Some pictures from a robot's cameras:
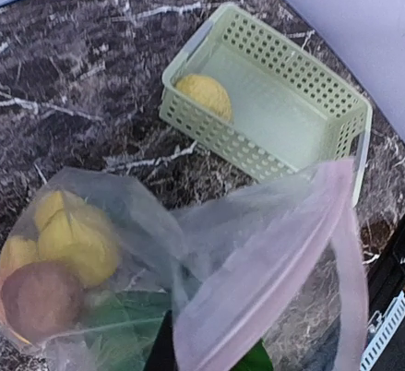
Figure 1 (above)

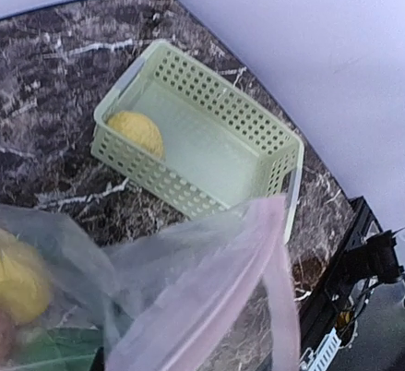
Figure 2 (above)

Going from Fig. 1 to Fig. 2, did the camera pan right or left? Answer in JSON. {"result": "right"}
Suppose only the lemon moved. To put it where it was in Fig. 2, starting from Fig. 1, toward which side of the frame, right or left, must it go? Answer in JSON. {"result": "left"}
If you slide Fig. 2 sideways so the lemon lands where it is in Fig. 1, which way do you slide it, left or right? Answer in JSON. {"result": "right"}
